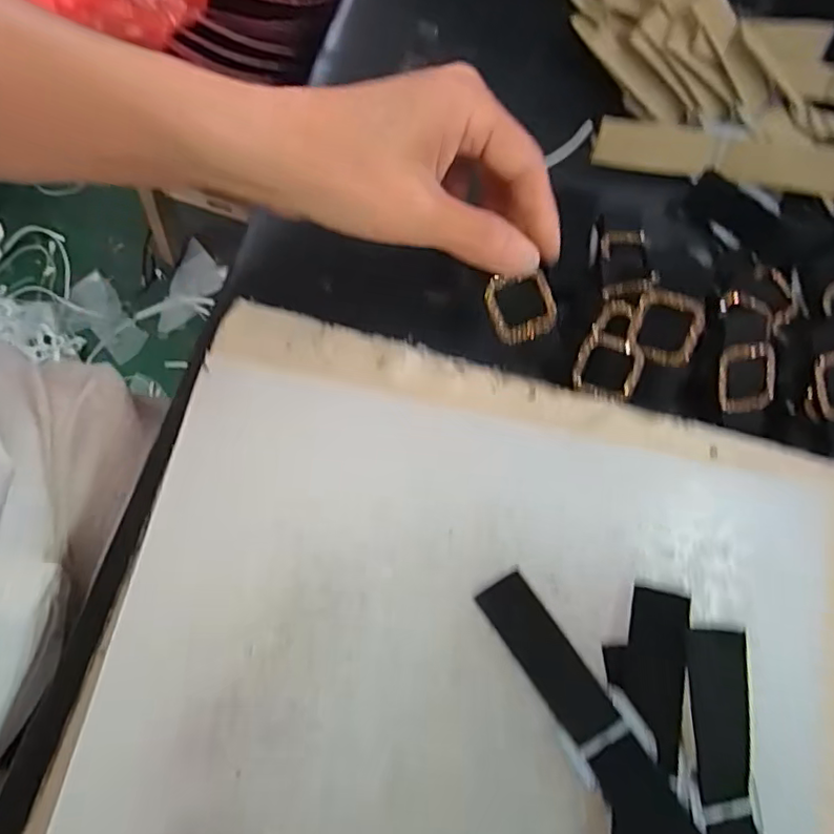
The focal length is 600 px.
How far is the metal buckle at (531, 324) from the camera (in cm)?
26.9
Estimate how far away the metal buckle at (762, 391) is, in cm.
27.3
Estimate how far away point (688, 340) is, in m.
0.262
